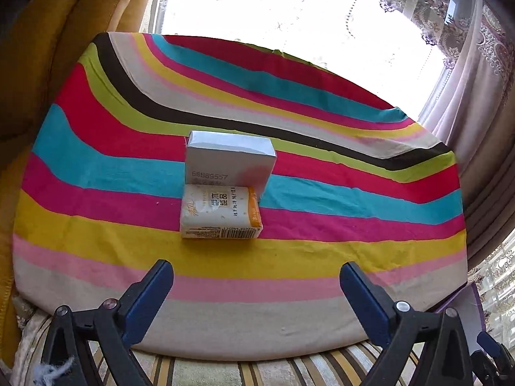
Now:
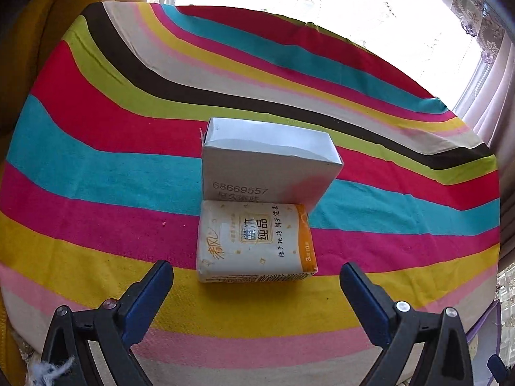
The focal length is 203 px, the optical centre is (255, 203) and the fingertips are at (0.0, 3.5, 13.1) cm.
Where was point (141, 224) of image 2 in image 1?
[138, 203]
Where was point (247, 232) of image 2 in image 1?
[213, 201]
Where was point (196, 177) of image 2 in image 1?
[179, 173]
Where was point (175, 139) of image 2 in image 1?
[162, 148]
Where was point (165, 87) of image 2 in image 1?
[155, 109]
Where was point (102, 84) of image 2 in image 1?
[108, 103]
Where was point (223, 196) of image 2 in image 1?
[198, 181]
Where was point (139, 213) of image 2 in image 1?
[136, 196]
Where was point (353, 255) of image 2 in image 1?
[297, 227]
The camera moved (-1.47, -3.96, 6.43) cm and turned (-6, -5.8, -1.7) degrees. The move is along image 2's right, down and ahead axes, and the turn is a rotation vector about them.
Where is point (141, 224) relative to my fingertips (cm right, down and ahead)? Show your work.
In image 1: (138, 203)
Lens distortion: large, but it has little effect on this depth
Corrected for the turn = (138, 203) rotated by (6, 5.8, 1.7) degrees = (164, 179)
Shift in y = 179 − 224 = -45 px
Pixels from centre = 179 − 203 = -24 px
Depth = (focal length × move down − pixels from centre × move ahead) / shift = (203 × (-3.96) − (-24) × 6.43) / (-45) = (-803.88 − (-154.32)) / (-45) = -649.56 / (-45) = 14.4 cm
Right of the camera ≈ -9.1 cm
Down from the camera ≈ 1.7 cm
Offset = (right, down, depth) − fingertips = (-9.1, 1.7, 14.4) − (0.0, 3.5, 13.1) = (-9.1, -1.8, 1.3) cm
Would the fingertips close on that exact spot? no
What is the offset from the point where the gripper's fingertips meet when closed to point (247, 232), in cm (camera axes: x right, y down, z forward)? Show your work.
In image 1: (213, 201)
Lens distortion: small
Corrected for the turn = (213, 201) rotated by (6, 5.8, 1.7) degrees = (234, 179)
Shift in y = 179 − 232 = -53 px
Pixels from centre = 179 − 203 = -24 px
Depth = (focal length × move down − pixels from centre × move ahead) / shift = (203 × (-3.96) − (-24) × 6.43) / (-53) = (-803.88 − (-154.32)) / (-53) = -649.56 / (-53) = 12.3 cm
Right of the camera = (x − centre x) × depth / focal length = (247 − 255) × 12.3 / 203 = -0.5 cm
Down from the camera = (y − centre y) × depth / focal length = (232 − 203) × 12.3 / 203 = 1.8 cm
Offset = (right, down, depth) − fingertips = (-0.5, 1.8, 12.3) − (0.0, 3.5, 13.1) = (-0.5, -1.7, -0.8) cm
Would the fingertips close on that exact spot? no
